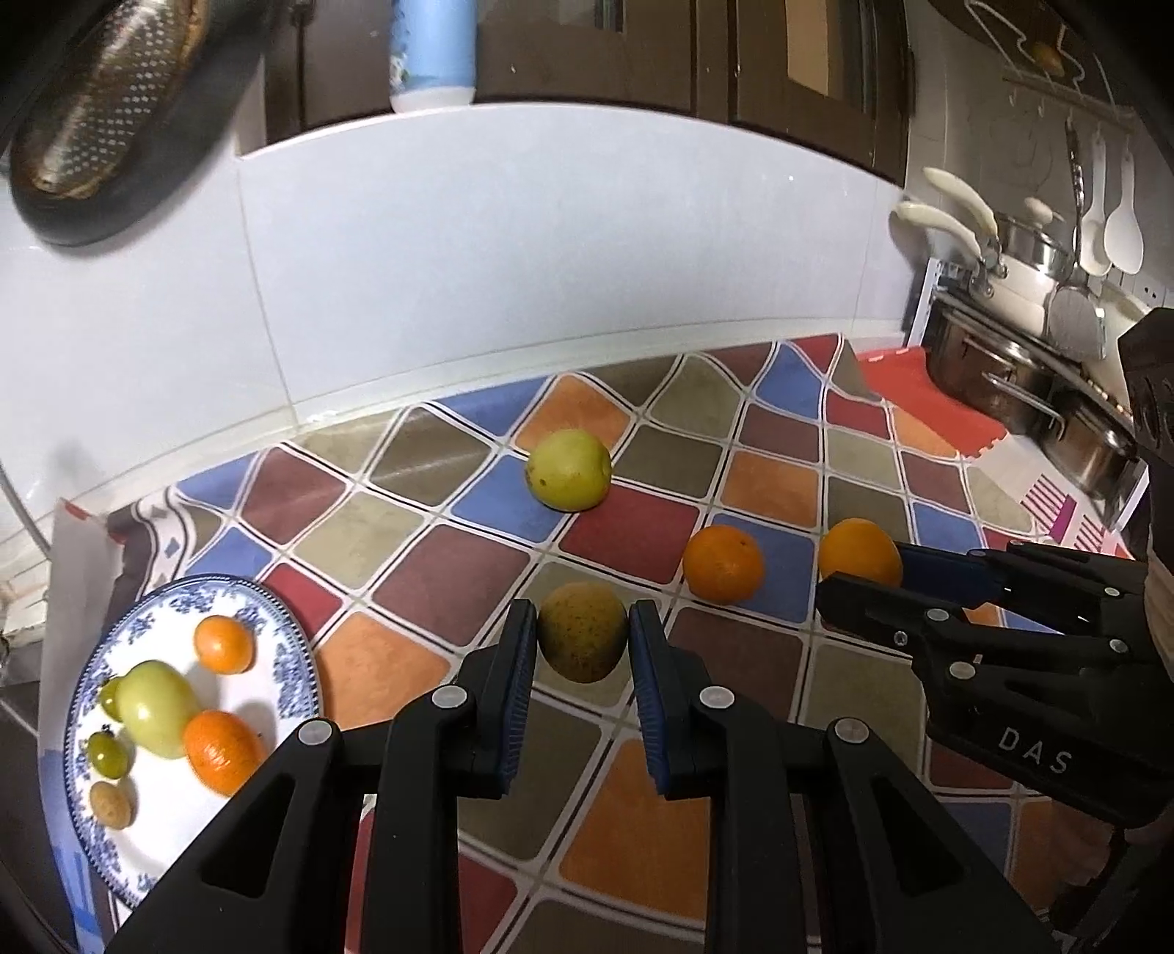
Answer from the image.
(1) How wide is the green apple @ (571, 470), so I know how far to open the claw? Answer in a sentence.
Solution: The span of the green apple @ (571, 470) from edge to edge is 5.0 cm.
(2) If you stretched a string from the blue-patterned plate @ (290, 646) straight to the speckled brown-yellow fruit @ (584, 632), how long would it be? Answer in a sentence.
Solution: The speckled brown-yellow fruit @ (584, 632) lies at a distance from the blue-patterned plate @ (290, 646) of about 16.6 cm.
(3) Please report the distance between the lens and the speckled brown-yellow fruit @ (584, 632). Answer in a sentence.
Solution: From where the picture was taken, the speckled brown-yellow fruit @ (584, 632) is about 11.0 cm away.
